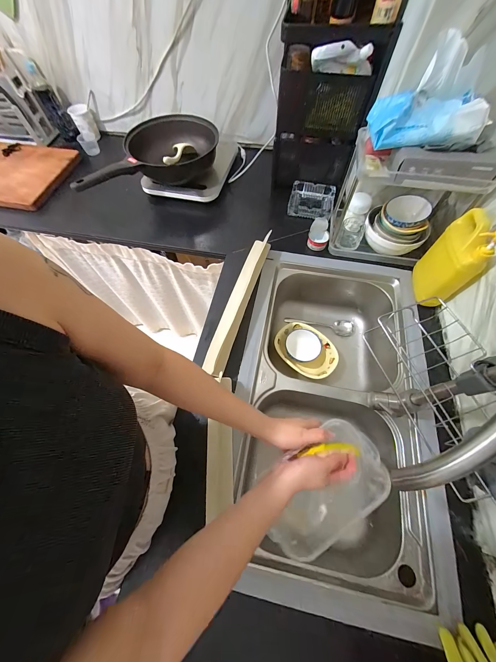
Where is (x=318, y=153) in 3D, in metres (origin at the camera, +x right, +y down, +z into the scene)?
(0.227, -0.573, 0.775)

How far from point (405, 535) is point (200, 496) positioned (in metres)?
0.396

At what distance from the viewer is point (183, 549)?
295mm

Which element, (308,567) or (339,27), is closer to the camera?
(308,567)

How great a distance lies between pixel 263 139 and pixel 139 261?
0.697m

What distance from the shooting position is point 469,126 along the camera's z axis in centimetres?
48.2

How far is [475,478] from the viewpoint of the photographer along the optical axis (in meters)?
0.297

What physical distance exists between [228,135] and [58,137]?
0.721 metres

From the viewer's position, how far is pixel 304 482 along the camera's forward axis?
0.355 meters

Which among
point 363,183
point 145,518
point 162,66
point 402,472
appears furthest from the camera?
point 162,66

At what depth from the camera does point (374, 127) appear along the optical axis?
513 mm

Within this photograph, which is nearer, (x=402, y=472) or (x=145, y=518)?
(x=402, y=472)

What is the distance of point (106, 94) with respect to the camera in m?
0.945

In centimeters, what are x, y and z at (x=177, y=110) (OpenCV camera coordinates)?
(-26.1, -82.1, 89.3)

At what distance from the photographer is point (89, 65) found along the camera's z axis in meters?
0.916

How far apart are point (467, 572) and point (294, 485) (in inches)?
14.46

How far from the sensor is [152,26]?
761 millimetres

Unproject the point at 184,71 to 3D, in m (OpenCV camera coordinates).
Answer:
(-0.227, -0.932, 0.863)

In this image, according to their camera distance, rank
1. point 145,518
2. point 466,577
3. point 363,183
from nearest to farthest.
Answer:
point 145,518
point 466,577
point 363,183

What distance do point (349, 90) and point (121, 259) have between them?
0.885 meters

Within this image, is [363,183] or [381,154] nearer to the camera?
[381,154]

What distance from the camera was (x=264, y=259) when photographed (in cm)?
74.9

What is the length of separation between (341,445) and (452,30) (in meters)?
0.738
